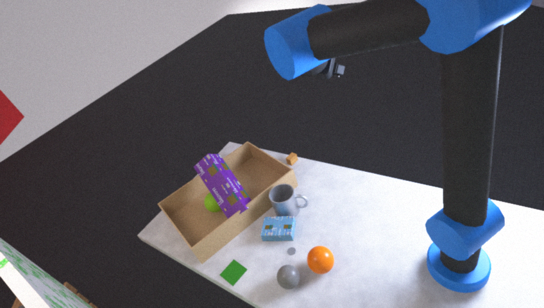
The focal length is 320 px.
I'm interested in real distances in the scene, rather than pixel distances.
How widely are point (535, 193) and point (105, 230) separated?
286.9 cm

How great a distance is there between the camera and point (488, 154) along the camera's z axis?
0.491 meters

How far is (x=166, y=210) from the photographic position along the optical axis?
1.077 meters

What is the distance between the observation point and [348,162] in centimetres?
233.9

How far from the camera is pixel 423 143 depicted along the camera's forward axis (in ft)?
7.491

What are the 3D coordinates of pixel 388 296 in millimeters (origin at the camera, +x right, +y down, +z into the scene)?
(259, 317, 711)

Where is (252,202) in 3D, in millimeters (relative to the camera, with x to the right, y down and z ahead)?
(-58, 143, 945)

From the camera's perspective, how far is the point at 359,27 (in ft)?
1.489

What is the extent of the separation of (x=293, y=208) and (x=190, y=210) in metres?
0.378

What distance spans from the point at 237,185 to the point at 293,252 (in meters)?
0.266

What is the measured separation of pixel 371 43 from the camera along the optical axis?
1.512ft

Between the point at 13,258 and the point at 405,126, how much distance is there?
8.005 ft

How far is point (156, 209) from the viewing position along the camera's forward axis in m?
2.519

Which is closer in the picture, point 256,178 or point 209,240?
point 209,240

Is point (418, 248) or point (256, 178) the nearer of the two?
point (418, 248)

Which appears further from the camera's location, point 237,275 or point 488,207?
point 237,275

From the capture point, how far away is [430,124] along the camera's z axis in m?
2.418
